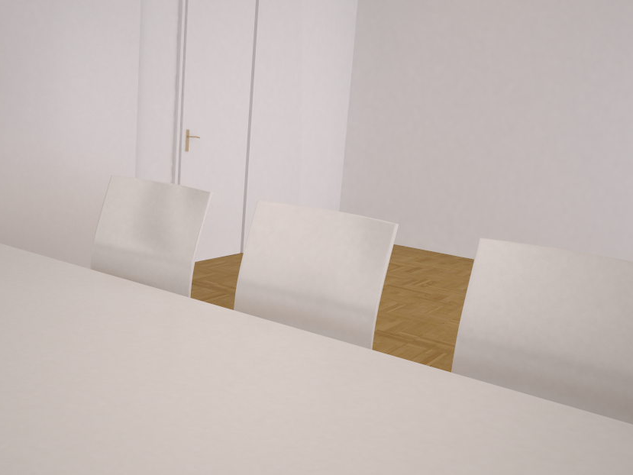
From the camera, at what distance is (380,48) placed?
259 inches

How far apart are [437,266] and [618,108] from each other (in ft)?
6.34

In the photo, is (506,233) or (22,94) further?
(506,233)

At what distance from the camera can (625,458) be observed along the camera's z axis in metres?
1.03

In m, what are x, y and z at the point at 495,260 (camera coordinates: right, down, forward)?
(0.44, 0.06, 1.68)

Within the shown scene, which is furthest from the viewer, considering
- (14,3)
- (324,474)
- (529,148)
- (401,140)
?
(401,140)

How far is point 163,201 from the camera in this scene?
7.55 feet

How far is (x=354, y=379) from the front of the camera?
1250 millimetres

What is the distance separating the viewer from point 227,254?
18.3 feet

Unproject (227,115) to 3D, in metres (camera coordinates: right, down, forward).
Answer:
(-0.70, -0.95, 5.29)

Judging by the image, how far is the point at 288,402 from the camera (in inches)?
44.2

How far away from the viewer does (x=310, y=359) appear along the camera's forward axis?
1.33 m

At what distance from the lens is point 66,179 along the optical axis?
398cm

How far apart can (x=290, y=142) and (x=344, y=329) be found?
4.39m

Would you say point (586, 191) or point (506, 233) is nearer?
point (586, 191)

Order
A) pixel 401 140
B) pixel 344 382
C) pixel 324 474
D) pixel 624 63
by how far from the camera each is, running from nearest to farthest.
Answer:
pixel 324 474, pixel 344 382, pixel 624 63, pixel 401 140

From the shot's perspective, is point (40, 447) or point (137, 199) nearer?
point (40, 447)

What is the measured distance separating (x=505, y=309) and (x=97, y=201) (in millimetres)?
3155

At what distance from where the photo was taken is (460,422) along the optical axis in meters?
1.10

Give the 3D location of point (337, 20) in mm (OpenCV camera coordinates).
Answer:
(194, -2053, 6415)

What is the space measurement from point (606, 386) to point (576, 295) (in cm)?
21

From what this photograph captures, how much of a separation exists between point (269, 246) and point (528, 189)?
4.44 metres

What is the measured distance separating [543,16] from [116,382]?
5535 millimetres
